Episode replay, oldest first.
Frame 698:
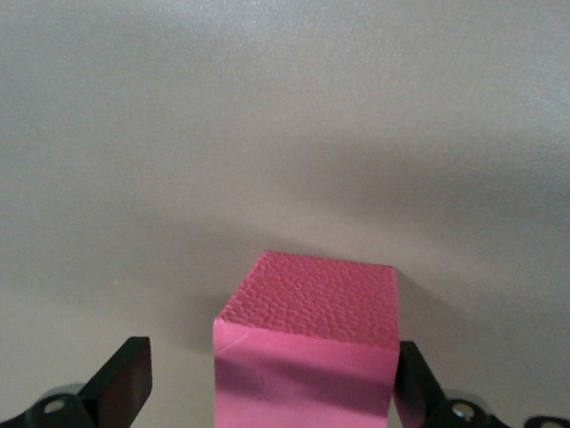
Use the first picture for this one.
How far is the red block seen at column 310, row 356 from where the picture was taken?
12.9 centimetres.
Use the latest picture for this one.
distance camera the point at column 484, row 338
18.3 centimetres.
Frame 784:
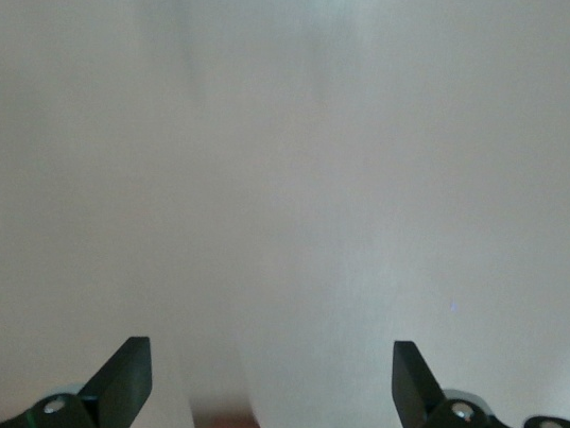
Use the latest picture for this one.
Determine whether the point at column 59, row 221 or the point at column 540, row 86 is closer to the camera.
The point at column 540, row 86.
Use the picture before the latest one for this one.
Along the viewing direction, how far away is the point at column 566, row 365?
18.0 centimetres.
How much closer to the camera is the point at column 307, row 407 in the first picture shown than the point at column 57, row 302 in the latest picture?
26.9 centimetres.
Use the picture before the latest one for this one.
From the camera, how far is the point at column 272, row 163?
17.7 centimetres.
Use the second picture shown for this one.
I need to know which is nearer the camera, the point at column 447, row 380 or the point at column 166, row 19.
The point at column 166, row 19.
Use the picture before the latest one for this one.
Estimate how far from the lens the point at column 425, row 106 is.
15.8 centimetres.
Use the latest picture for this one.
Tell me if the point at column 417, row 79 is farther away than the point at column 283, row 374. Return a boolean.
False
